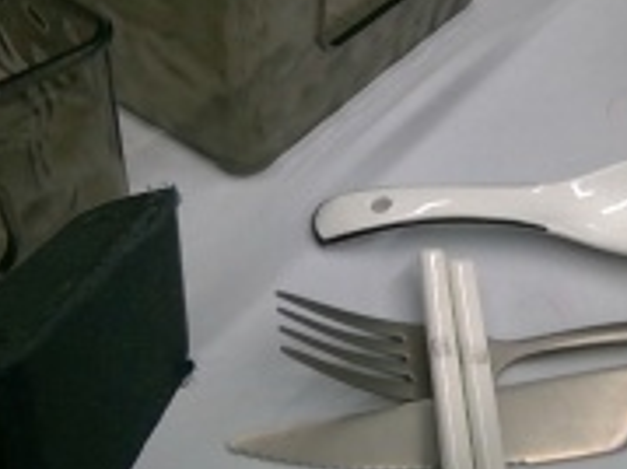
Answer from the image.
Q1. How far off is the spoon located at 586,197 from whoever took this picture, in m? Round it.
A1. Approx. 0.23 metres

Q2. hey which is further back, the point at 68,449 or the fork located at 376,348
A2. The fork located at 376,348

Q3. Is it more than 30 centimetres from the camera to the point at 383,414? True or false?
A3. False

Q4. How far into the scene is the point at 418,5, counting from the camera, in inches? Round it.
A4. Approx. 11 inches

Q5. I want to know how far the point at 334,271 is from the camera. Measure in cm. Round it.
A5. Approx. 22 centimetres

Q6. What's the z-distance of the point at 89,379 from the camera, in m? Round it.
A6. Approx. 0.08 metres

